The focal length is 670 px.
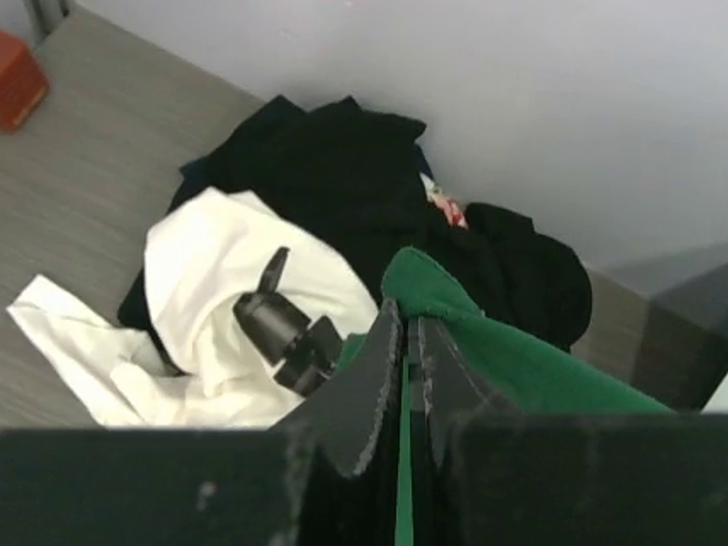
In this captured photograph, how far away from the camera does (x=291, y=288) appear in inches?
16.31

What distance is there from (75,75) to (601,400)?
0.56 meters

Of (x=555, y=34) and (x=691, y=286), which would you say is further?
(x=691, y=286)

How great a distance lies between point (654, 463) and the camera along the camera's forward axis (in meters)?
0.03

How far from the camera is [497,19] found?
1.313 feet

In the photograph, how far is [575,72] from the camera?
0.41 m

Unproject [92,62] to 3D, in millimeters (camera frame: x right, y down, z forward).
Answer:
(-233, -182, 586)

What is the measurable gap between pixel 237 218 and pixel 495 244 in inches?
9.59

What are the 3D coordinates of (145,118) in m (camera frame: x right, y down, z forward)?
(-0.185, -0.133, 0.581)

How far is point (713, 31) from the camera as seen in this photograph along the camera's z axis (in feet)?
1.11

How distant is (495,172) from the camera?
549mm

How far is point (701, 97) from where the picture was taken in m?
0.38

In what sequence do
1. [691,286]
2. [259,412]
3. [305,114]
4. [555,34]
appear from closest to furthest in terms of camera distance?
[555,34], [259,412], [305,114], [691,286]

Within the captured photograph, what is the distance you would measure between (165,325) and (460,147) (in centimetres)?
26.3

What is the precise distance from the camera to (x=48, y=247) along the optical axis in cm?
53.5

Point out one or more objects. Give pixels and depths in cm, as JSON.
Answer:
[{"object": "black t-shirt", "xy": [364, 177], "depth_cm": 49.2}, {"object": "white t-shirt", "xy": [213, 261], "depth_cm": 42.6}]

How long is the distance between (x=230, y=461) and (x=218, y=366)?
0.41 metres

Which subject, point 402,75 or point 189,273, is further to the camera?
point 402,75
